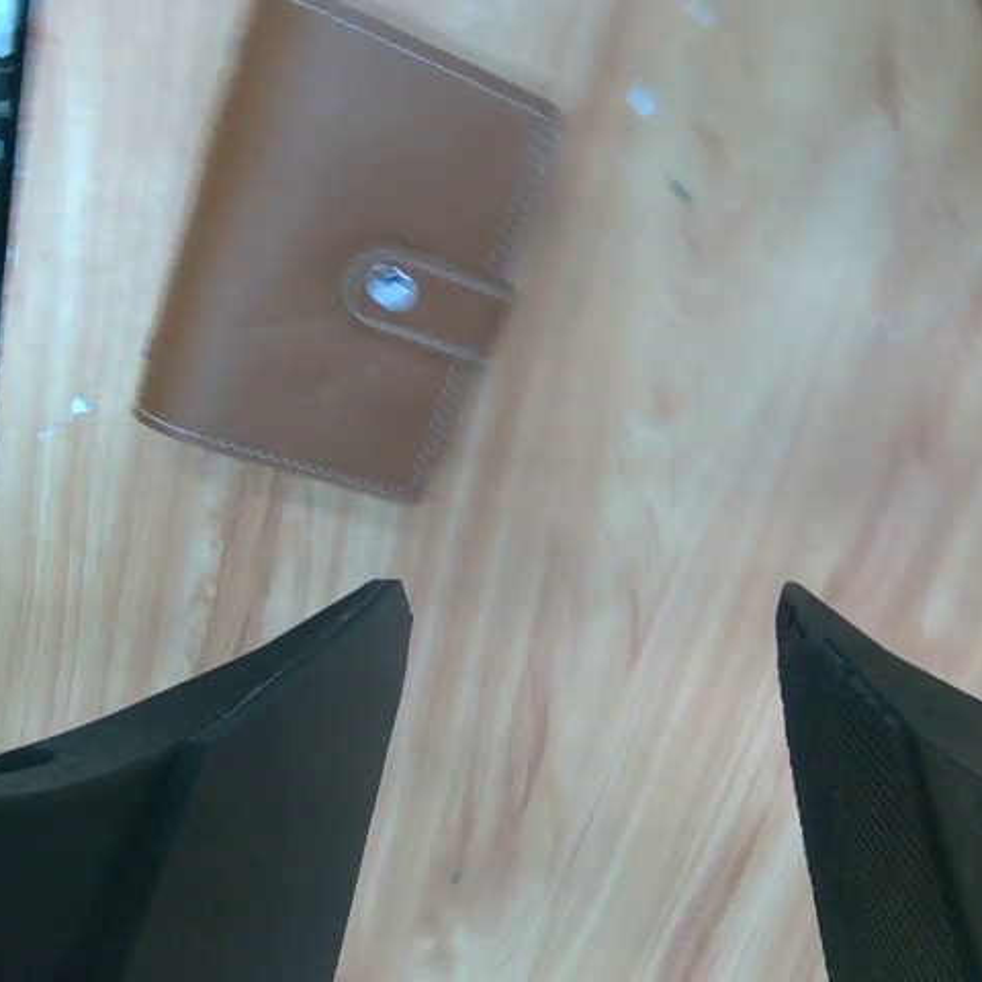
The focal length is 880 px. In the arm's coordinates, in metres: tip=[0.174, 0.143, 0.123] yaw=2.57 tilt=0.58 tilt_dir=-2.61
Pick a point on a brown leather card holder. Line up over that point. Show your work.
Brown leather card holder: at (381, 152)
Going straight down, the gripper lands at: (484, 422)
Gap right in the image ≈ -0.023 m
Gap up in the image ≈ 0.072 m
Image right, in the arm's axes = (cos(yaw), sin(yaw)) = (cos(2.57), sin(2.57)) = (-0.841, 0.541)
Image up, in the arm's axes = (-sin(yaw), cos(yaw)) = (-0.541, -0.841)
Move = gap right × image right + gap up × image up = -0.023 × (-0.841, 0.541) + 0.072 × (-0.541, -0.841) = (-0.020, -0.073) m
Target = tip + move = (0.174, 0.143) + (-0.020, -0.073) = (0.154, 0.070) m
Length of the move = √((-0.020)² + (-0.073)²) = 0.076 m
Already lined up (within 0.02 m)? 0.076 ≥ 0.02, so no
